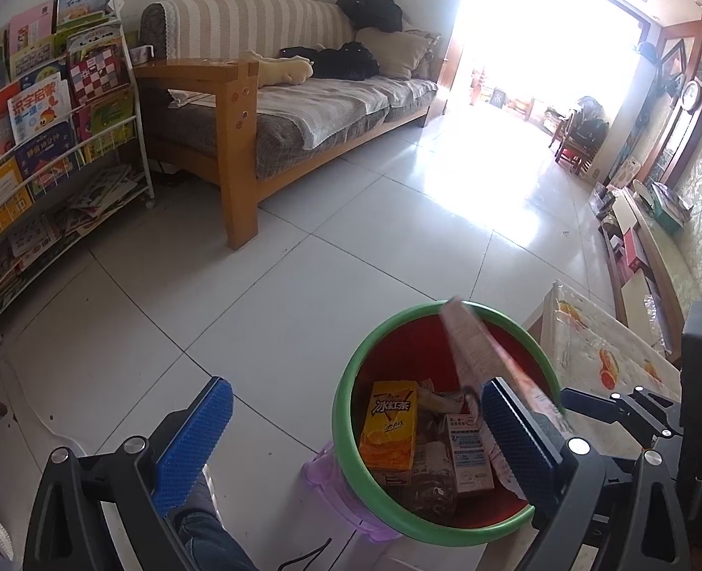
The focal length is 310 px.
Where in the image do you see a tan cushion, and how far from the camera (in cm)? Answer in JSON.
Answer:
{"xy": [398, 48], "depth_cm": 152.0}

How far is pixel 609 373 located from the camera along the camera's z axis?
1.097 feet

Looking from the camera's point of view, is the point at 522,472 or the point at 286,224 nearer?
the point at 522,472

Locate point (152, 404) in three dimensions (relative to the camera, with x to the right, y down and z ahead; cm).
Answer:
(-48.7, 28.4, 60.0)

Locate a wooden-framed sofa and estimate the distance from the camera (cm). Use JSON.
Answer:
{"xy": [287, 106], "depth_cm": 90.6}

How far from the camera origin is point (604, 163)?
220.4 cm

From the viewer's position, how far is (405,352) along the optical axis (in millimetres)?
351

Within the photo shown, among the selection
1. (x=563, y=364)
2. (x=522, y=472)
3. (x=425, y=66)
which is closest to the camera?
(x=522, y=472)

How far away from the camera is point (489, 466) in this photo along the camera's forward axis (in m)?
0.299

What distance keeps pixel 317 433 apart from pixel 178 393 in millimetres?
353

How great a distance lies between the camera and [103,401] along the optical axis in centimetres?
56.4

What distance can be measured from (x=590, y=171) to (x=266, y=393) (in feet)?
11.522

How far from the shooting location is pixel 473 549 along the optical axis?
18.95 inches

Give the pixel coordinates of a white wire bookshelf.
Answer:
(133,80)

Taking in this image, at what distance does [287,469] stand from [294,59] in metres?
1.467

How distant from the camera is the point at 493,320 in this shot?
1.042 ft

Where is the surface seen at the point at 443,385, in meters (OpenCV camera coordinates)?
(0.130, 0.140, 0.406)

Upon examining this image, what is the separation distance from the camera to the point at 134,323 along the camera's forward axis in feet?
2.382

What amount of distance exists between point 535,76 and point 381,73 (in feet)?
10.821

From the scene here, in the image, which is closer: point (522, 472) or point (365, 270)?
point (522, 472)
